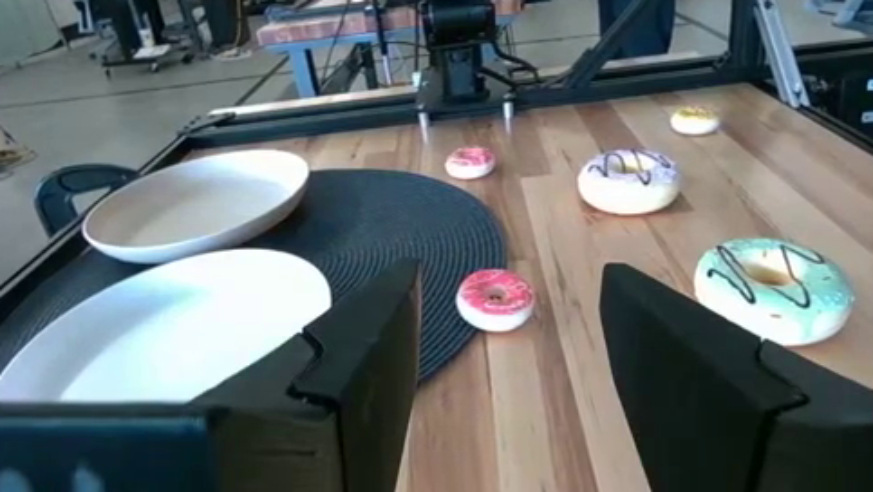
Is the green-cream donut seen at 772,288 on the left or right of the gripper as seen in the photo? right
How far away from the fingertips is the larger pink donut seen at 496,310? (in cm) 25.4
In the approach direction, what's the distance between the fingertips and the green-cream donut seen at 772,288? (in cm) 19.6
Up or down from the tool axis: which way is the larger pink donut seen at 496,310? down
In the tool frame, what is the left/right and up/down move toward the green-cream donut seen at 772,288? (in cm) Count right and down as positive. [16.1, 10.9]
